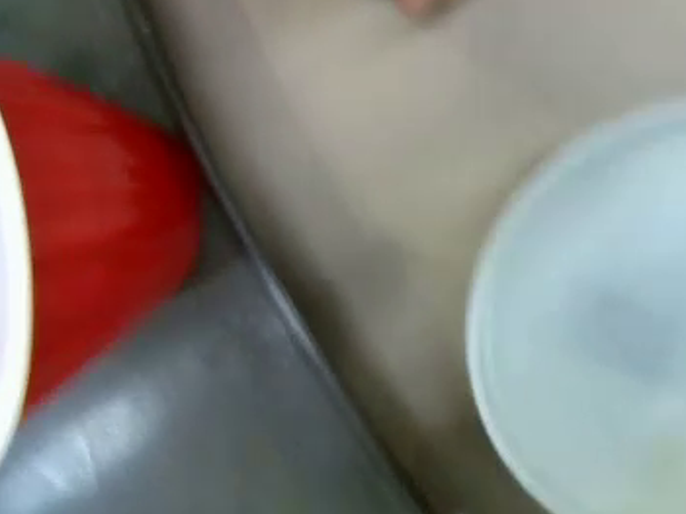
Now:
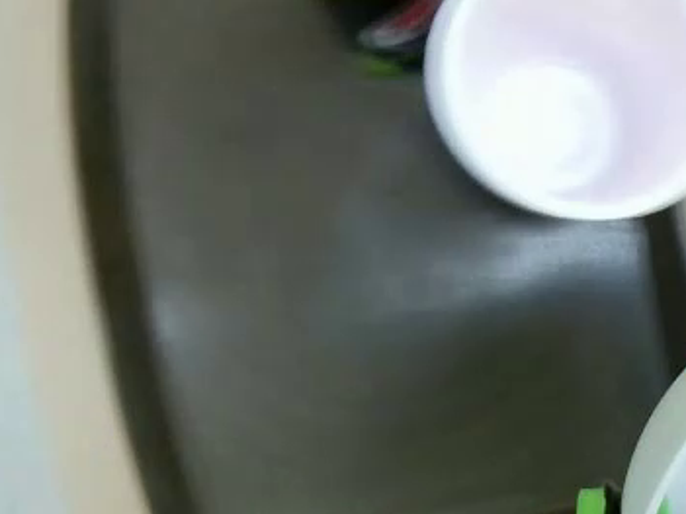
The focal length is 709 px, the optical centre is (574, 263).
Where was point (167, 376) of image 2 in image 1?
out of view
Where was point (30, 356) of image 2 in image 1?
out of view
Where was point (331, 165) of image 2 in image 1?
out of view
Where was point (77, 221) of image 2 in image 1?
out of view
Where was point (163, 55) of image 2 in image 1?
out of view
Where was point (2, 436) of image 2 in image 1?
out of view
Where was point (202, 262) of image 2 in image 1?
out of view
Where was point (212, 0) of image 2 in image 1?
out of view
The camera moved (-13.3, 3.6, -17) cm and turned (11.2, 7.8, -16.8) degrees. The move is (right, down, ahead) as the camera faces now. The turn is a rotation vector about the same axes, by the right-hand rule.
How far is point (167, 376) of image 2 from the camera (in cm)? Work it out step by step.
In image 1: out of view, so can't triangulate
Depth: about 28.9 cm
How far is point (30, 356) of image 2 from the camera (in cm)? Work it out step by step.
In image 1: out of view, so can't triangulate
Depth: about 27.8 cm
